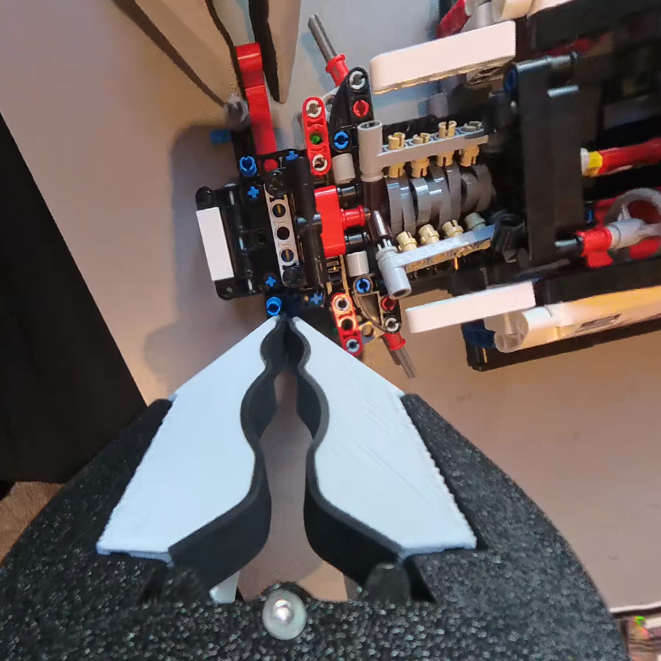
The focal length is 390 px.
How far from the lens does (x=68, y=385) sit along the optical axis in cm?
24.0

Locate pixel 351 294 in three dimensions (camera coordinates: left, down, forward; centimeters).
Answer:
(-0.6, -1.2, 14.8)

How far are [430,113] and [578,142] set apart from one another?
55mm

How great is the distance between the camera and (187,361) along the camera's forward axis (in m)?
0.167

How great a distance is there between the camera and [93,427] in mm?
249

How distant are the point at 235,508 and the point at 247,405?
0.029 meters

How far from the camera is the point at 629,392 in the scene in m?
0.195

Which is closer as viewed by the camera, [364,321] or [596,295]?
[596,295]

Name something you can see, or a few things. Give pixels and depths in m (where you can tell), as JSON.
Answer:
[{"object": "blue pin", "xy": [273, 305]}, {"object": "red beam", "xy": [257, 105], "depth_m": 0.140}]

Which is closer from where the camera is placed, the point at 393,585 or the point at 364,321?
the point at 393,585

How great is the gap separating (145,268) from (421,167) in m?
0.112

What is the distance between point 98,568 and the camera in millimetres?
54

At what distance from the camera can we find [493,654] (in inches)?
1.86

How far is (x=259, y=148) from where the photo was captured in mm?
145

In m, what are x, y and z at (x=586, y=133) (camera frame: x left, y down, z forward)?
(-0.077, -0.059, 0.137)

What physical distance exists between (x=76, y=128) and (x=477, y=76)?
0.474ft

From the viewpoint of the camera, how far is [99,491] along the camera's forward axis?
0.065 m

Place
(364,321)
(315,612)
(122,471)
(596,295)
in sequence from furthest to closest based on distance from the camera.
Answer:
(364,321) → (596,295) → (122,471) → (315,612)
